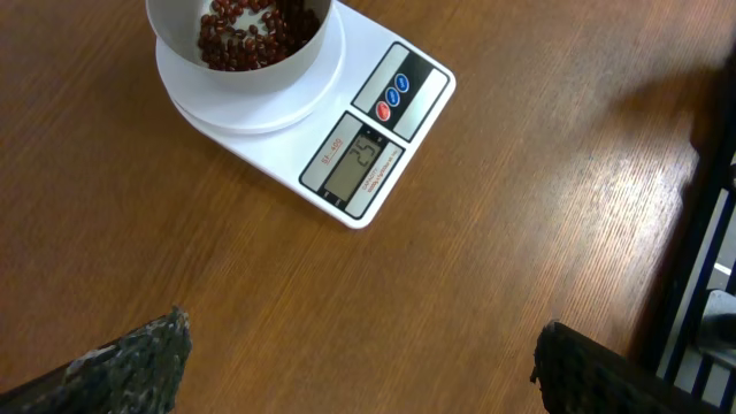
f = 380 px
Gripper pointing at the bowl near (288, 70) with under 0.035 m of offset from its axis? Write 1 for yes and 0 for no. 0
